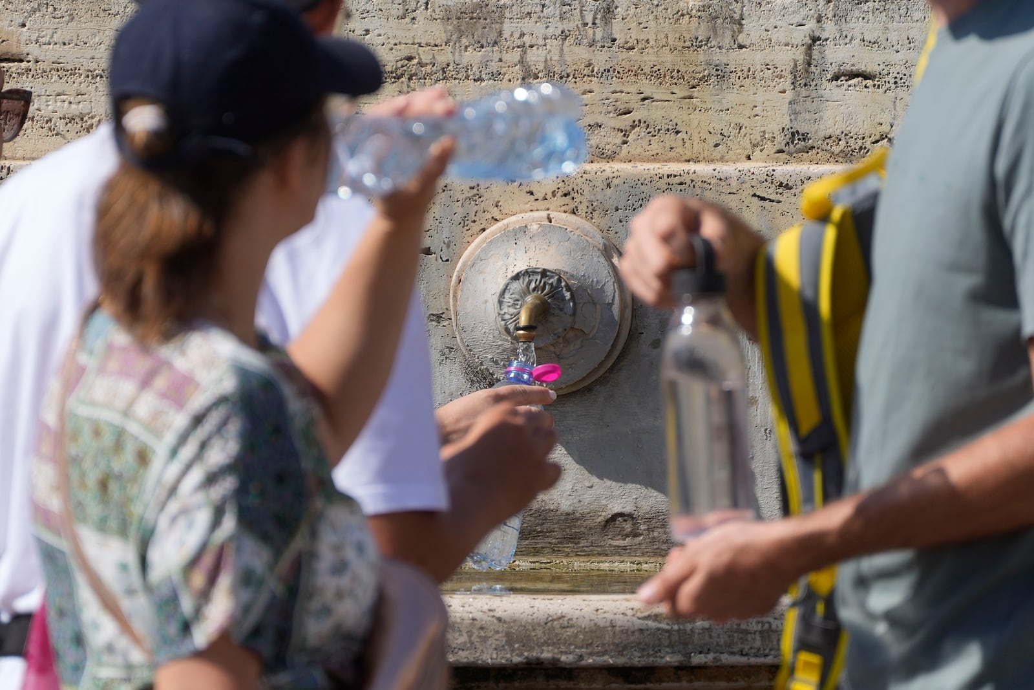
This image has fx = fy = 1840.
Between the crushed plastic bottle at (477, 132) and the plastic water bottle at (704, 405), what's the distance (m)? Round it. Leave out the unit.
0.3

Before the grasp: does the plastic water bottle at (704, 405) fit within a 0.16 m grip aperture? Return a boolean.
True

Let me know the length of the crushed plastic bottle at (477, 132). Measure in m. Round it. Leave out the unit.
0.2

How long would the plastic water bottle at (704, 405) be if I held it up to a ruler (m)? Round it. Leave out the unit.
0.2

From where this photo was taken, how far away is the black bottle cap at (699, 272) (m)? Round it. Leave out the unit.
1.4

